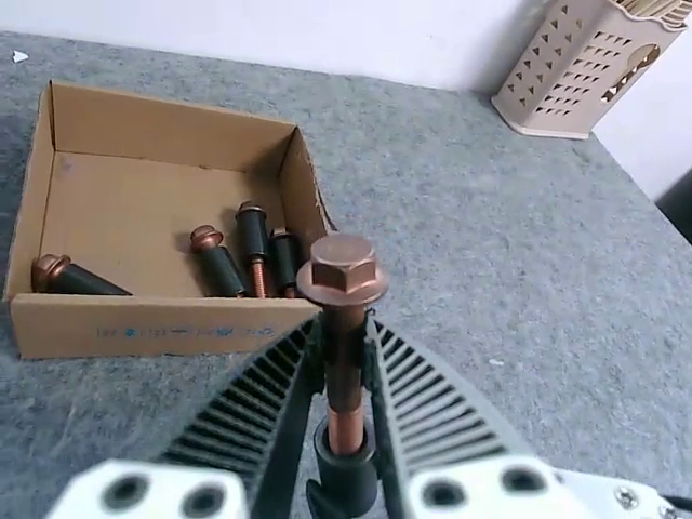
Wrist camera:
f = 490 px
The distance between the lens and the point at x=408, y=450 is 8.3 cm.
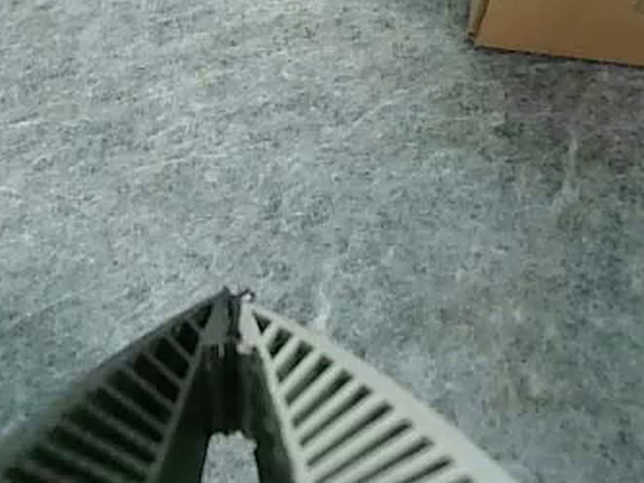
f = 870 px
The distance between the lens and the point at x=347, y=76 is 21.5 cm.
